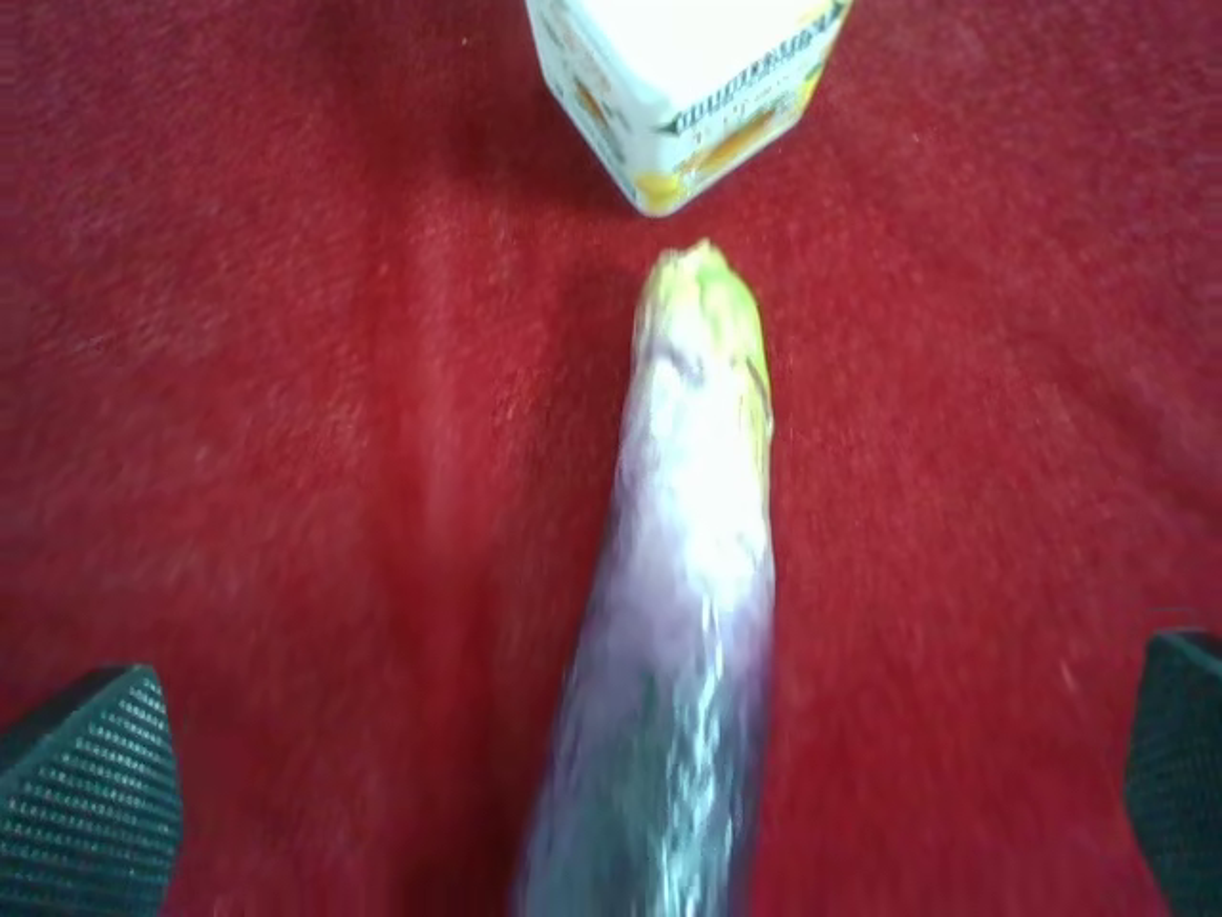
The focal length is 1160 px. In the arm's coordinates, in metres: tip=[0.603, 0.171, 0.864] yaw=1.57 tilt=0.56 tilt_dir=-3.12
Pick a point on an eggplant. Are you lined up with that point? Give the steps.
Eggplant: pixel (676, 629)
Going straight down, the gripper lands at: (646, 692)
Gap right in the picture ≈ 0.006 m
Gap up in the picture ≈ 0.011 m
Picture right, in the arm's axes = (cos(yaw), sin(yaw)) = (cos(1.57), sin(1.57)) = (0.001, 1.000)
Picture up, in the arm's axes = (-sin(yaw), cos(yaw)) = (-1.000, 0.001)
Move = gap right × picture right + gap up × picture up = 0.006 × (0.001, 1.000) + 0.011 × (-1.000, 0.001) = (-0.011, 0.006) m
Target = tip + move = (0.603, 0.171) + (-0.011, 0.006) = (0.592, 0.177) m
Distance to move = √((-0.011)² + 0.006²) = 0.013 m
Lined up (within 0.02 m)? 0.013 < 0.02, so yes
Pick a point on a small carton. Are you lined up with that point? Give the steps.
Small carton: pixel (688, 86)
Going straight down, the gripper lands at: (646, 692)
Gap right in the picture ≈ 0.009 m
Gap up in the picture ≈ 0.088 m
Picture right, in the arm's axes = (cos(yaw), sin(yaw)) = (cos(1.57), sin(1.57)) = (0.001, 1.000)
Picture up, in the arm's axes = (-sin(yaw), cos(yaw)) = (-1.000, 0.001)
Move = gap right × picture right + gap up × picture up = 0.009 × (0.001, 1.000) + 0.088 × (-1.000, 0.001) = (-0.088, 0.009) m
Target = tip + move = (0.603, 0.171) + (-0.088, 0.009) = (0.515, 0.180) m
Distance to move = √((-0.088)² + 0.009²) = 0.088 m
Lined up (within 0.02 m)? 0.088 ≥ 0.02, so no
